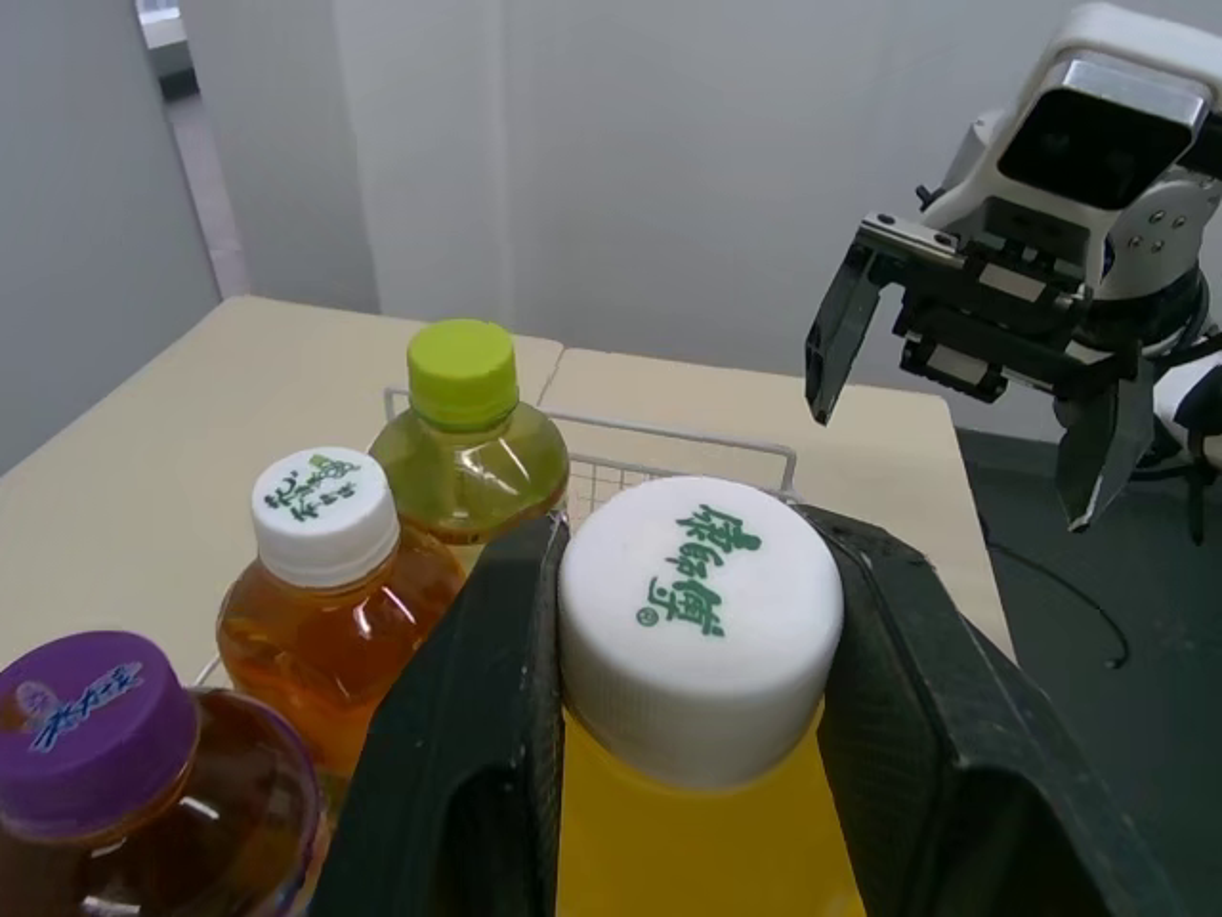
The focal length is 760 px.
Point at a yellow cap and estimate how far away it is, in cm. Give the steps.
Pixel: (461, 362)
Endpoints: (458, 319), (466, 429)
Apparent span = √((466 − 458)² + (429 − 319)²) = 110 px
Real span ≈ 3.2 cm
Distance from the camera = focal length × real span ÷ apparent span = 760 × 3.2 ÷ 110 = 22.1 cm
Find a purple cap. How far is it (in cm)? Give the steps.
Pixel: (100, 721)
Endpoints: (99, 633), (99, 830)
Apparent span = 830 − 633 = 197 px
Real span ≈ 3.2 cm
Distance from the camera = focal length × real span ÷ apparent span = 760 × 3.2 ÷ 197 = 12.3 cm
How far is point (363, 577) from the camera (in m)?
0.170
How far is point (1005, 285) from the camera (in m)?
0.231
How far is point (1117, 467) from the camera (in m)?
0.220
